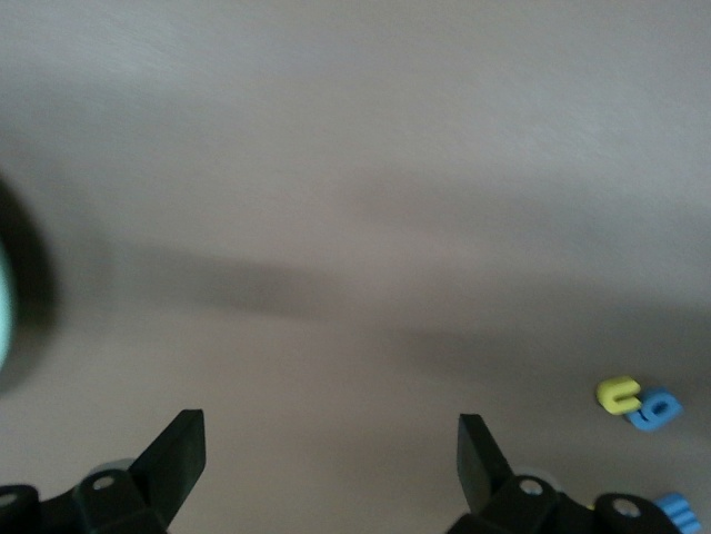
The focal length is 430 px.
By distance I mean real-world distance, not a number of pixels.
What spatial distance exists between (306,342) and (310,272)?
48 millimetres

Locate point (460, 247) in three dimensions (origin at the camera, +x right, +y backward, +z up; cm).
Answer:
(6.2, -26.3, 1.5)

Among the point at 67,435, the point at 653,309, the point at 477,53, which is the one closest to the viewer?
the point at 477,53

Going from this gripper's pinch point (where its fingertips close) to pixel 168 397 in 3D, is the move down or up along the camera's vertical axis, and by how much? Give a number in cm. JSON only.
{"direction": "down", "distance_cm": 2.4}

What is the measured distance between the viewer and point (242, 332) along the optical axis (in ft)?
0.91

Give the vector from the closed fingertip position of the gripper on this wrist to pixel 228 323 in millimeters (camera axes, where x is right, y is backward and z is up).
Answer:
(-73, -112, 29)

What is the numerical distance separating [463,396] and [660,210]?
0.17 metres

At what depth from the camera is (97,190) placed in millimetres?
247

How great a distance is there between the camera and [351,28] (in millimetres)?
223

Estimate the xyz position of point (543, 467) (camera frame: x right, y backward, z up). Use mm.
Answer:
(139, -321, -147)

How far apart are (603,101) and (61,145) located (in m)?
0.30

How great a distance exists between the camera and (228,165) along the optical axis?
0.24m

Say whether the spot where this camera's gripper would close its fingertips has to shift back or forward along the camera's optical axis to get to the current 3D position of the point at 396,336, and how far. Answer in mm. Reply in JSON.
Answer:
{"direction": "forward", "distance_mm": 118}

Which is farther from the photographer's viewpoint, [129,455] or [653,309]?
[129,455]

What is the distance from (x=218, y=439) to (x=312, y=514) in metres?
0.10

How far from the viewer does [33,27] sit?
0.723ft

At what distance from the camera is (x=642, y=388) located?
301 mm

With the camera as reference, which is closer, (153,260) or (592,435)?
(153,260)

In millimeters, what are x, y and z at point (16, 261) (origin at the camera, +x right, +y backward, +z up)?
(-208, -259, 6)

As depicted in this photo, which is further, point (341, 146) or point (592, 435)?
point (592, 435)

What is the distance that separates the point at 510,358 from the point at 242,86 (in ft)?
0.78

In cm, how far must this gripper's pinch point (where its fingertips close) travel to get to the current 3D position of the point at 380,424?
14.9

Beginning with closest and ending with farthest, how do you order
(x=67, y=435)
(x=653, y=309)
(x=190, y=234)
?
(x=190, y=234) → (x=653, y=309) → (x=67, y=435)

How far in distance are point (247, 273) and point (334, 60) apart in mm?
132

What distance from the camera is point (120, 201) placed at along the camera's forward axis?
249mm

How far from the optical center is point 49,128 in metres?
0.24

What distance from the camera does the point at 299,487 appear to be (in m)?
0.32
